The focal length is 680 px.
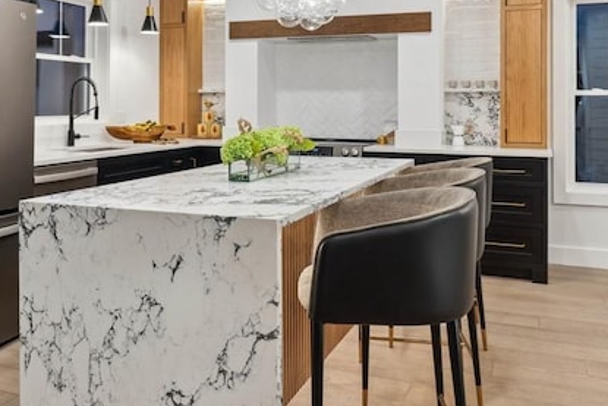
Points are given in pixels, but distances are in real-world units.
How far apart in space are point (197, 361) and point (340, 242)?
1.90ft

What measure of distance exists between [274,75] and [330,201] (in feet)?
13.3

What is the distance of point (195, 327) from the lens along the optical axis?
2.03m

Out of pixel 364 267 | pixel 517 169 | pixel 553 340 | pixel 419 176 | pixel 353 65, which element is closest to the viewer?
pixel 364 267

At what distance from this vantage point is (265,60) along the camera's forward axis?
5.96 metres

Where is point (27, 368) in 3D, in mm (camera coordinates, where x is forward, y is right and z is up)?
(2265, -920, -549)

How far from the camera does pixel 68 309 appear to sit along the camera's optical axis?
2.18 meters

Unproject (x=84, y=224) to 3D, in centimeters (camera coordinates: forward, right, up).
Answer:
(213, -69, -7)

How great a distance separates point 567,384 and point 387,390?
79cm

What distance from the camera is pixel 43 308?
2214 mm

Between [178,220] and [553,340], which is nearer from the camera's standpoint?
[178,220]

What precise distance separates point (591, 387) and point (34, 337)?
229 cm

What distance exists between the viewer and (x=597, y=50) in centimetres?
544

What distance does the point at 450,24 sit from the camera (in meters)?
5.52

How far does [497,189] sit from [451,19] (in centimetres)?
151

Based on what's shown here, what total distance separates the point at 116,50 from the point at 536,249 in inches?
144

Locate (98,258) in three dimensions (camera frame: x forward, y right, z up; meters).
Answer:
(2.12, -0.64, -0.17)

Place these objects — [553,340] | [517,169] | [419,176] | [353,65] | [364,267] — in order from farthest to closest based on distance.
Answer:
[353,65]
[517,169]
[553,340]
[419,176]
[364,267]

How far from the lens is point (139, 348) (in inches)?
83.0

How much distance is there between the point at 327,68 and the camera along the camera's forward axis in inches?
236

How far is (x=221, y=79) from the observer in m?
6.24

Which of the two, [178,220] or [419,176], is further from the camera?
[419,176]
